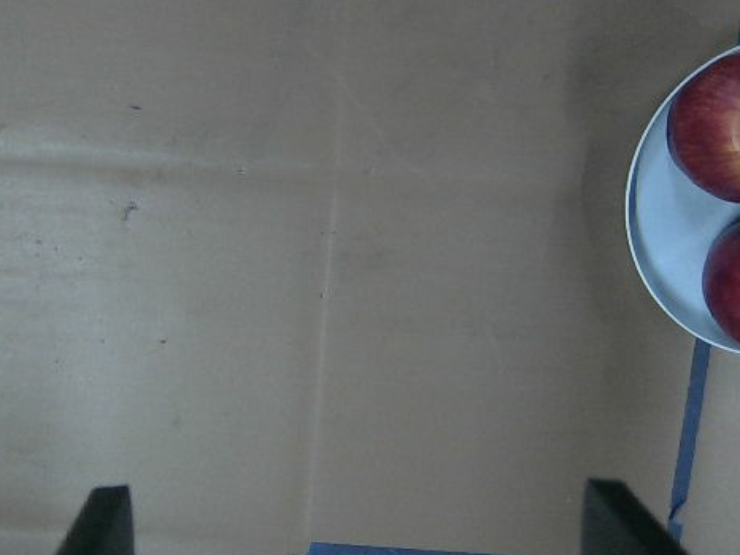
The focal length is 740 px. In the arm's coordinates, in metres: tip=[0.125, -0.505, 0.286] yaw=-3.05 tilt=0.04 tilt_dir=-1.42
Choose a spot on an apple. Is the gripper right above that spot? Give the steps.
Apple: pixel (734, 126)
Where the gripper would land: (324, 300)
Gap right in the image ≈ 0.203 m
Gap up in the image ≈ 0.093 m
Image right, in the arm's axes = (cos(yaw), sin(yaw)) = (cos(-3.05), sin(-3.05)) = (-0.996, -0.091)
Image up, in the arm's axes = (-sin(yaw), cos(yaw)) = (0.091, -0.996)
Move = gap right · image right + gap up · image up = 0.203 · (-0.996, -0.091) + 0.093 · (0.091, -0.996) = (-0.194, -0.111) m
Goal = tip + move = (0.125, -0.505) + (-0.194, -0.111) = (-0.069, -0.616) m
Length of the move = √((-0.194)² + (-0.111)²) = 0.224 m
Lined up (within 0.02 m)? 0.224 ≥ 0.02, so no
